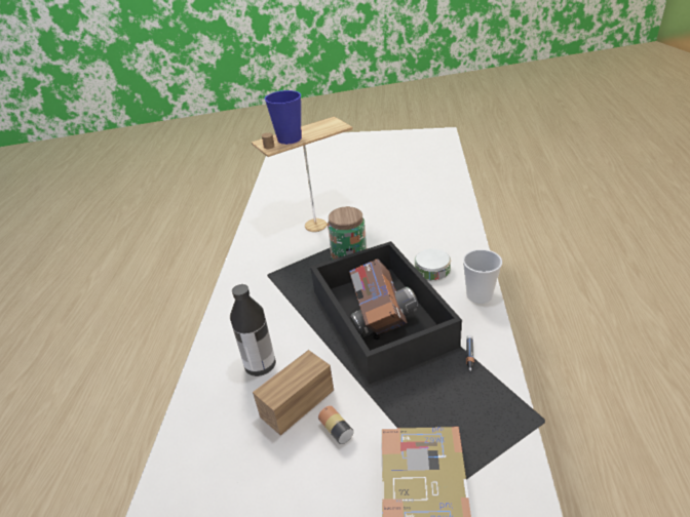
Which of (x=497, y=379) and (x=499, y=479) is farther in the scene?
(x=497, y=379)

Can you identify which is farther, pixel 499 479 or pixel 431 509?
pixel 499 479

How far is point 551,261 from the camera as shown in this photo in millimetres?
2191

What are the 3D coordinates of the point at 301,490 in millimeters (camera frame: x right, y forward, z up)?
(-68, 838, -365)

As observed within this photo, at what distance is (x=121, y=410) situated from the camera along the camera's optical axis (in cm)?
177.2

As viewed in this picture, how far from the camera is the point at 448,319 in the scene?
1036mm

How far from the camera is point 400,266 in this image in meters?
1.190

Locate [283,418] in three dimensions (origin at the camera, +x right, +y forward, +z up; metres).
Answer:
(-0.103, 0.909, -0.271)

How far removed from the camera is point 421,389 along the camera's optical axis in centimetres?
97.3

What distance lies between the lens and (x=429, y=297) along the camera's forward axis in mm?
1091

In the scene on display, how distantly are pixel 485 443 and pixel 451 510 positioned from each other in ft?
0.491

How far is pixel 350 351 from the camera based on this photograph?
3.469 ft

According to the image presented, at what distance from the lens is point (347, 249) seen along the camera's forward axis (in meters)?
1.201

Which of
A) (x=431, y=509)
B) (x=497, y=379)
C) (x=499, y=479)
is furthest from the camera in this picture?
(x=497, y=379)

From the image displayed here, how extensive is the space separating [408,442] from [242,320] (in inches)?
13.91

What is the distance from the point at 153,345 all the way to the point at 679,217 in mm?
2314

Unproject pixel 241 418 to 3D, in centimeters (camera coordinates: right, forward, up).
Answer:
(-18.4, 96.1, -28.6)

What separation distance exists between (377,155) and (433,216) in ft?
1.377

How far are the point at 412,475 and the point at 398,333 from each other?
33.2 cm

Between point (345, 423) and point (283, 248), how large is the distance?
58.6 centimetres

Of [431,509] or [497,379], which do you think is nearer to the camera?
[431,509]

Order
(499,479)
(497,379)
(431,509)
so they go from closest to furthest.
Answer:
(431,509)
(499,479)
(497,379)

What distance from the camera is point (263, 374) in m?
1.036
